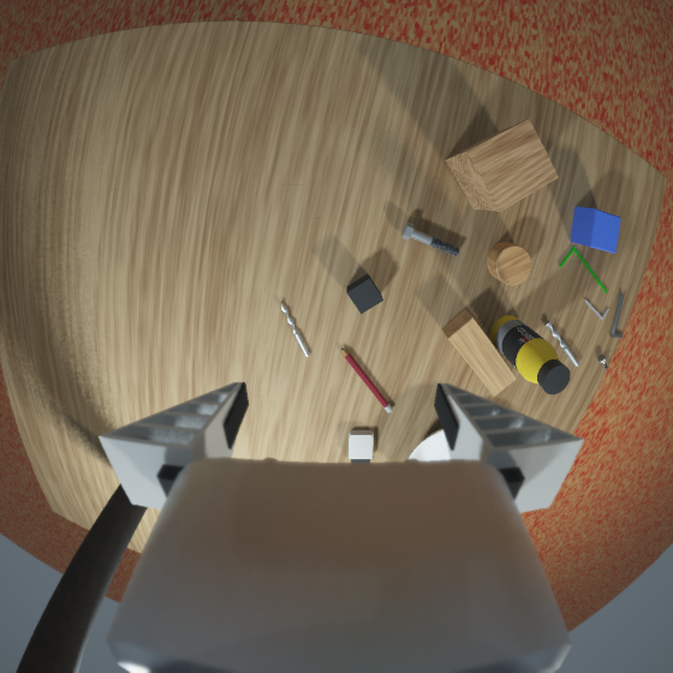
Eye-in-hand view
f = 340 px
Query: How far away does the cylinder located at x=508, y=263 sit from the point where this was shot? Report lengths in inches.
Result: 12.5 in
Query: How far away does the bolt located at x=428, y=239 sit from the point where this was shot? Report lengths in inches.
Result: 12.9 in
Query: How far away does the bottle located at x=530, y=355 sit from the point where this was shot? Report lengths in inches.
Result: 11.3 in
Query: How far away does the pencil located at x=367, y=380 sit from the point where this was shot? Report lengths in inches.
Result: 15.5 in
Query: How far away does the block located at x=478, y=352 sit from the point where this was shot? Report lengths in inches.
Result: 13.9 in
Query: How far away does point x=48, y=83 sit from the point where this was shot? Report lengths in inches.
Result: 10.2 in
